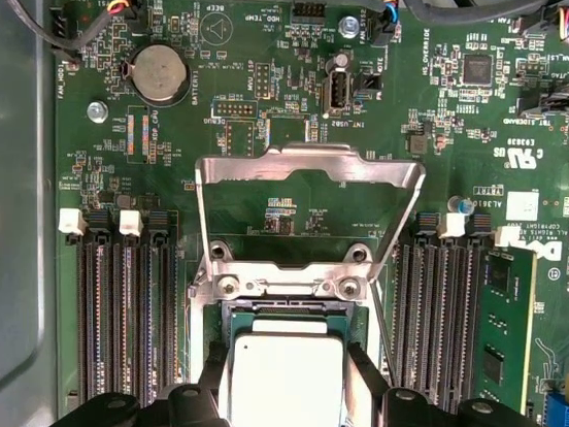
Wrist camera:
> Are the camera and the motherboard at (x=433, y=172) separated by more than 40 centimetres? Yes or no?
No
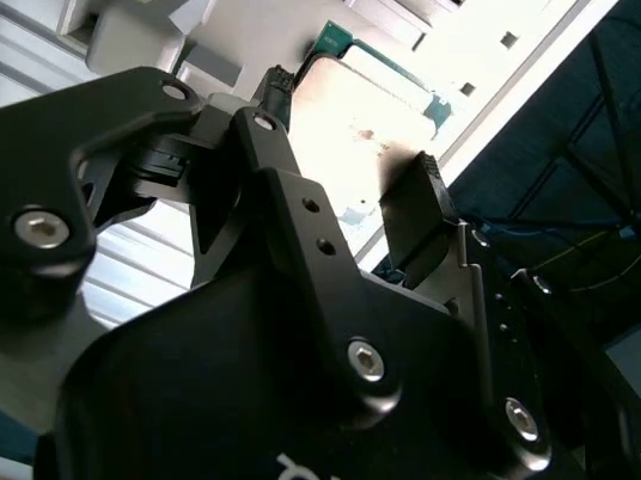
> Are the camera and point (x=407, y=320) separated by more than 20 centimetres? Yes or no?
No
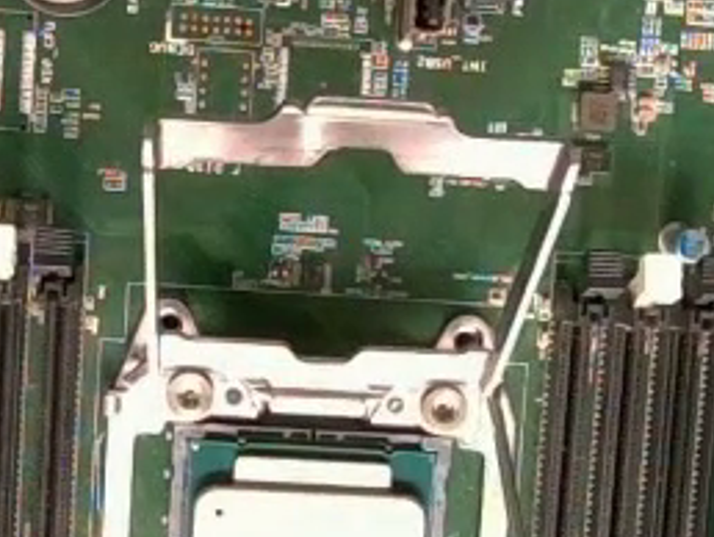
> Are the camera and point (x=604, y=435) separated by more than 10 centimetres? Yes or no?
Yes
